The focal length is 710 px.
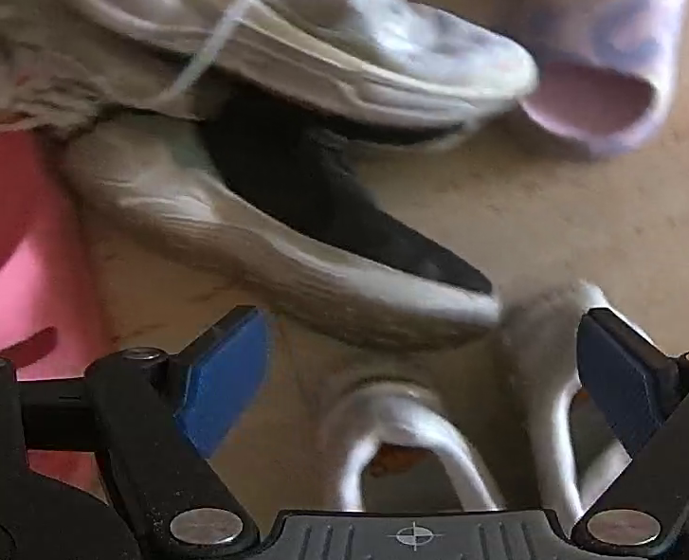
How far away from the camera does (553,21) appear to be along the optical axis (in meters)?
0.365

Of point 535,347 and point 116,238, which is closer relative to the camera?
point 535,347

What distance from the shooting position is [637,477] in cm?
7.0

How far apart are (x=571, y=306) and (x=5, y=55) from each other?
1.042 ft

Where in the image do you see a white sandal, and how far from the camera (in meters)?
[407,436], 0.308 meters

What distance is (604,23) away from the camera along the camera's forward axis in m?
0.351

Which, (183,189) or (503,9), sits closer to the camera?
(183,189)

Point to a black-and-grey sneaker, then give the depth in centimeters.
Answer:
[303, 218], 33.6 centimeters

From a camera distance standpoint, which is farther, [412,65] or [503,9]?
[503,9]

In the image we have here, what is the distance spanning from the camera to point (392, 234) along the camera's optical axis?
1.098ft

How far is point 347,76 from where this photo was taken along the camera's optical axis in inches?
10.73

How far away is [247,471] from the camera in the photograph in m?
0.405

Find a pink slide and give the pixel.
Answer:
[1, 246]

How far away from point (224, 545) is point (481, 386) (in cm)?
34.3

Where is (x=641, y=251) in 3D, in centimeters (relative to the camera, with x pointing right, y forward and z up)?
(17.8, 40.0, 1.3)

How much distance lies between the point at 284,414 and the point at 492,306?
5.63 inches

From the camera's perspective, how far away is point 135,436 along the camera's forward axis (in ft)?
0.270

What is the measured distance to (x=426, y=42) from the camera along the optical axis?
0.291 m

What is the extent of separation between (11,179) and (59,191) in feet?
0.100

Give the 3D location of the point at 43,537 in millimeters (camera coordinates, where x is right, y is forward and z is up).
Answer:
(-31, 65, -27)
